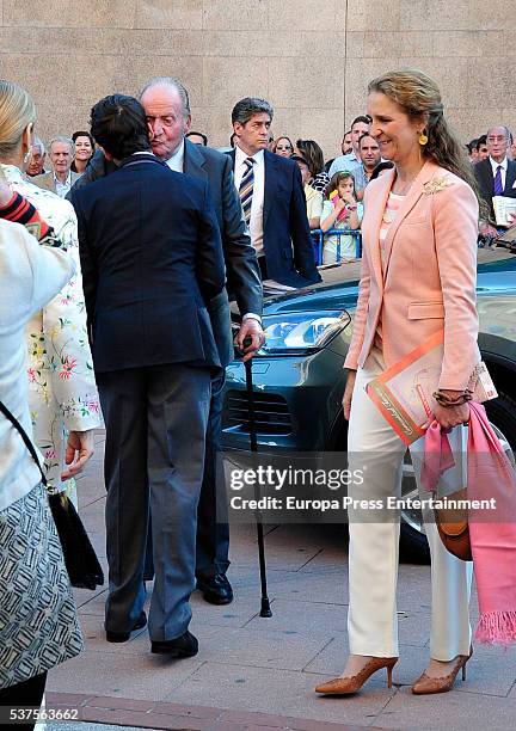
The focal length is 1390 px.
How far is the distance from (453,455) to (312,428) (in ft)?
5.90

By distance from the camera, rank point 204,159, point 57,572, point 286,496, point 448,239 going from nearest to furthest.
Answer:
1. point 57,572
2. point 448,239
3. point 204,159
4. point 286,496

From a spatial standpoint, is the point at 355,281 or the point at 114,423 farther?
the point at 355,281

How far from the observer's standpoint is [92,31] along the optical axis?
66.0 ft

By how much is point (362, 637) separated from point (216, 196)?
2.00m

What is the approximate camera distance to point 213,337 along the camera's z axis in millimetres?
5109

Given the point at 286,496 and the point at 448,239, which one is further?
the point at 286,496

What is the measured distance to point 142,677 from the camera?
15.8 ft

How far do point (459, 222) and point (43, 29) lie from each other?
55.1ft

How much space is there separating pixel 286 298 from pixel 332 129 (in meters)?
13.5

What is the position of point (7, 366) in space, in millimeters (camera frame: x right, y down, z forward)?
(-591, 1, 3283)

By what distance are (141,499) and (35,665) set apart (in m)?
1.83

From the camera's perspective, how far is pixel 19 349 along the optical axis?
3.34 m

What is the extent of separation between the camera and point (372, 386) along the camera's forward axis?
4496 mm

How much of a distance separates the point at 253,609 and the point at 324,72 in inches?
593

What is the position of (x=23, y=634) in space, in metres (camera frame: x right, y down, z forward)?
(-0.56, 0.64, 3.31)

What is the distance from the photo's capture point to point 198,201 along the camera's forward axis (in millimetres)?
4996

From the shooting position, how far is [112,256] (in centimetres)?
495

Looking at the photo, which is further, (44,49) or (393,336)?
(44,49)

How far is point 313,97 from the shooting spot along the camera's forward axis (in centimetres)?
1983

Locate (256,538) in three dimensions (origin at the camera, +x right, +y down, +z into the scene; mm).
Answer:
(-9, 840, 6773)

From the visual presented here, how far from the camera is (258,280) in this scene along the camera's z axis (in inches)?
225

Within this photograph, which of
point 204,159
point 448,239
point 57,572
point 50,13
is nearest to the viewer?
point 57,572
